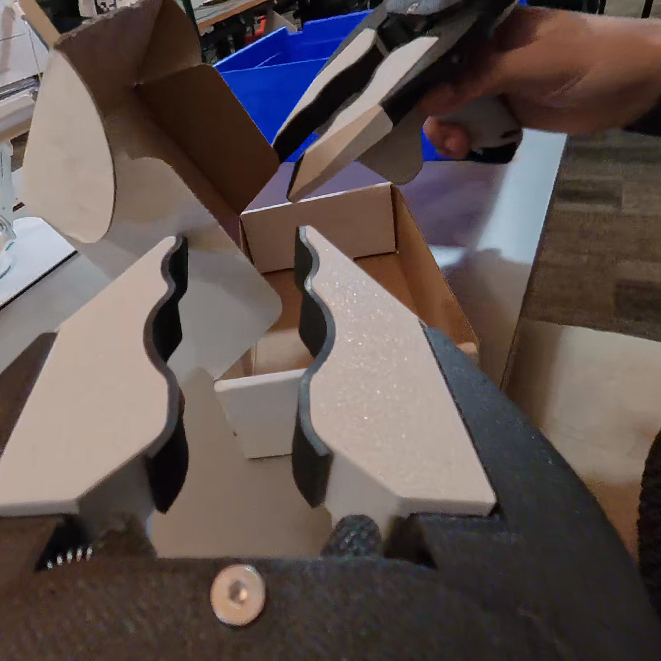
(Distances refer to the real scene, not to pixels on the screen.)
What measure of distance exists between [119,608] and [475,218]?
0.346 meters

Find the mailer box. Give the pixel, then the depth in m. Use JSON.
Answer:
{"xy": [355, 225], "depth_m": 0.311}

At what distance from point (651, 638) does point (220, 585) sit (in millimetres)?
48

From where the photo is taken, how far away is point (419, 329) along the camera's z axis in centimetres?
10.0

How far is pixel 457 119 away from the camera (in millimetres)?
274

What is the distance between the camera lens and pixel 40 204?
0.139 m

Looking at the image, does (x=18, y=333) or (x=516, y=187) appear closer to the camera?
(x=18, y=333)

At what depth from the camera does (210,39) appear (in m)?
2.545

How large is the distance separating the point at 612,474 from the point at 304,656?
0.894 feet

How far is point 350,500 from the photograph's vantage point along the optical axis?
7.4cm

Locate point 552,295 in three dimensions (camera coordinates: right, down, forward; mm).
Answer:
(568, -112, 1355)

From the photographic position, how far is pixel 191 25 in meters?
0.184

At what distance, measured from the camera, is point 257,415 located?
0.652 ft

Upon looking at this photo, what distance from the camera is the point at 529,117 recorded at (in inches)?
11.21

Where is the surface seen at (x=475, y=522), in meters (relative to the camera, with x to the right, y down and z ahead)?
(0.018, 0.025, 0.069)

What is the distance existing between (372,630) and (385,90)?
225mm
